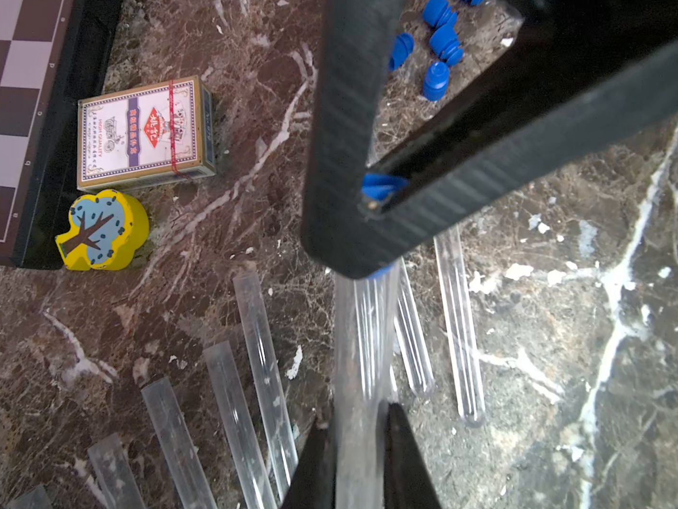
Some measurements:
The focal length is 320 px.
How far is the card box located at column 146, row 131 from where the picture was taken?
0.213 m.

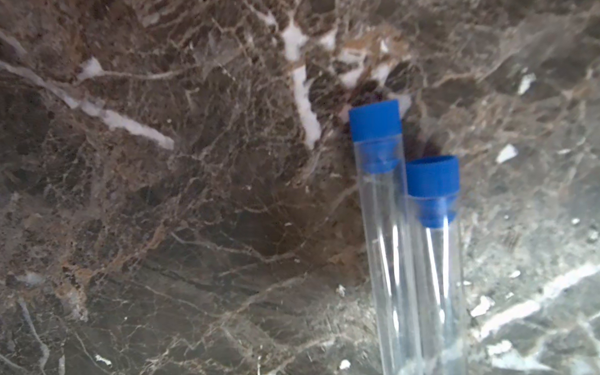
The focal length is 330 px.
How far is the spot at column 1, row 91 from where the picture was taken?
0.138 m.

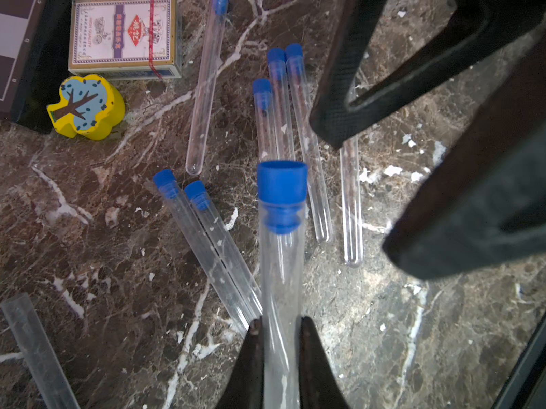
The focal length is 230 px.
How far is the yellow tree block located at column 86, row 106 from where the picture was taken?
0.191 m.

